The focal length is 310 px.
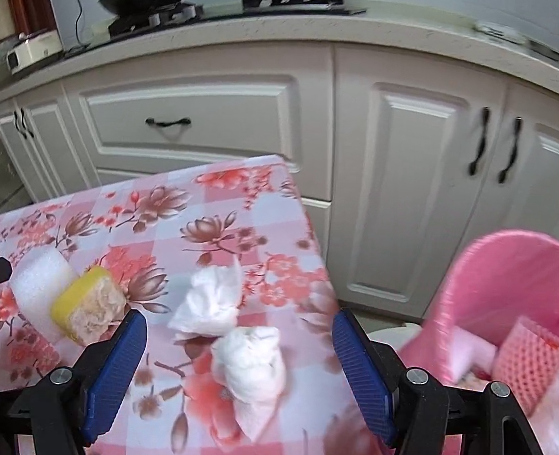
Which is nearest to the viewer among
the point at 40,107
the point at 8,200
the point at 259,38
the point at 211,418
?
the point at 211,418

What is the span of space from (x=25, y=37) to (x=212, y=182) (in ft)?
4.49

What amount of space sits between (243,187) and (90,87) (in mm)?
583

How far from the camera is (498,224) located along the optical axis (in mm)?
513

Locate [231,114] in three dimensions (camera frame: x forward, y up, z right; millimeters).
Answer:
(580, 226, -91)

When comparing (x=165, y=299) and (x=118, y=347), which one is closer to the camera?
(x=118, y=347)

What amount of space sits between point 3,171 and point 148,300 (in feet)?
10.46

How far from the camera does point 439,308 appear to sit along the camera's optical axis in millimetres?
169

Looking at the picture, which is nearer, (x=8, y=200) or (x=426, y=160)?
(x=426, y=160)

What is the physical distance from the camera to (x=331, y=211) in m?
0.66

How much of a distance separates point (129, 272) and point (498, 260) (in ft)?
1.20

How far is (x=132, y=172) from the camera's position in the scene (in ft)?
2.63

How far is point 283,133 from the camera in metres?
0.57

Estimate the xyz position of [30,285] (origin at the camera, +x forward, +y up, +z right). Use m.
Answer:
(0.199, -0.050, -0.214)

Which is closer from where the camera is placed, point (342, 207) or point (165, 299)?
point (165, 299)

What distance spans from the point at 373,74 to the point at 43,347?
1.876 ft

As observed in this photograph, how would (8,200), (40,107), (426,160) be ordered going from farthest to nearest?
(8,200), (40,107), (426,160)

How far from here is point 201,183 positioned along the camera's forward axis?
1.351 feet

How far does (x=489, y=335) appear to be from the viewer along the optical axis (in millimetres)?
281

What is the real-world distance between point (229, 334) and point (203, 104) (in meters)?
0.52

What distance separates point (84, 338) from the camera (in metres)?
0.21

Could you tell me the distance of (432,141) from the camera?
47.5 centimetres

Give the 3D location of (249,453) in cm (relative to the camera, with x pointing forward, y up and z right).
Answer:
(16.7, -15.2, -1.6)
